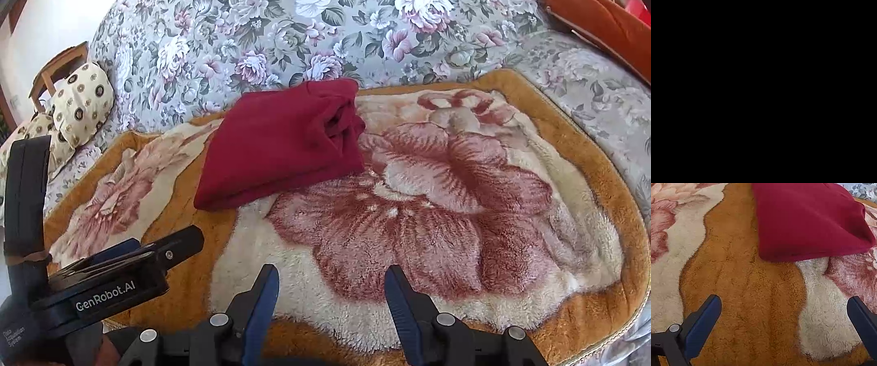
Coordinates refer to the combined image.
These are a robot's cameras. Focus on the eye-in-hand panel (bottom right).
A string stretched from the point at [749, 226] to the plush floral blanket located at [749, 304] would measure 126 mm.
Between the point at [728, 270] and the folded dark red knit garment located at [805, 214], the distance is 126 mm.
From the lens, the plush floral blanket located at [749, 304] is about 159 mm away.
